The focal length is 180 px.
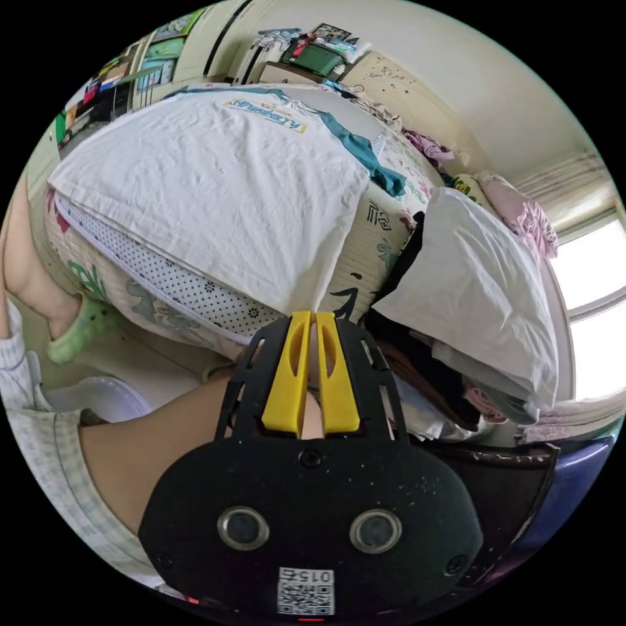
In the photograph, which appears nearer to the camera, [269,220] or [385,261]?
[269,220]

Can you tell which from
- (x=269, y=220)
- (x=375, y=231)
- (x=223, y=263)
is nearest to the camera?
(x=223, y=263)

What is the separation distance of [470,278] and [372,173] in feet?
1.369

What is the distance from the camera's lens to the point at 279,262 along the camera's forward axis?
22.7 cm

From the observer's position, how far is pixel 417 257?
0.952 ft

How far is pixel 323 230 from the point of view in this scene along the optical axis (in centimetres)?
27.9

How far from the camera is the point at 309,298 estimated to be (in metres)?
0.238

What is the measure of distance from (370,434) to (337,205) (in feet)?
1.203

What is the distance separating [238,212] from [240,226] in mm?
25

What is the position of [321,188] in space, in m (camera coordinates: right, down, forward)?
(0.019, -0.247, 0.304)

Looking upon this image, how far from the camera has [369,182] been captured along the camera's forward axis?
43.7cm

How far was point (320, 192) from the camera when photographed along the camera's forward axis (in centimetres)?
30.1

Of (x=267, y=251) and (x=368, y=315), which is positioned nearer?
(x=267, y=251)

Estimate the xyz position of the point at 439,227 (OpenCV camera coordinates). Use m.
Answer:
(0.251, -0.175, 0.285)

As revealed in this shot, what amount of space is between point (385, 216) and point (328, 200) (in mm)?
201

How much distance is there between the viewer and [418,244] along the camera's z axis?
32.6cm

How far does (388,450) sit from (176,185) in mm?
338

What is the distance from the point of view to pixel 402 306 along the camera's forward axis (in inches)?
9.83

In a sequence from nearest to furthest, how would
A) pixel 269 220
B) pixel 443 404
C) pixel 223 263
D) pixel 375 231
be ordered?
pixel 223 263 < pixel 269 220 < pixel 443 404 < pixel 375 231

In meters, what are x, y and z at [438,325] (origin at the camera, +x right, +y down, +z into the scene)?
(0.176, 0.012, 0.220)

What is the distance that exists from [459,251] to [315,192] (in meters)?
0.273

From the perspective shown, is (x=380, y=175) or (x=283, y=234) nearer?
(x=283, y=234)

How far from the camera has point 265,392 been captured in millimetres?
69
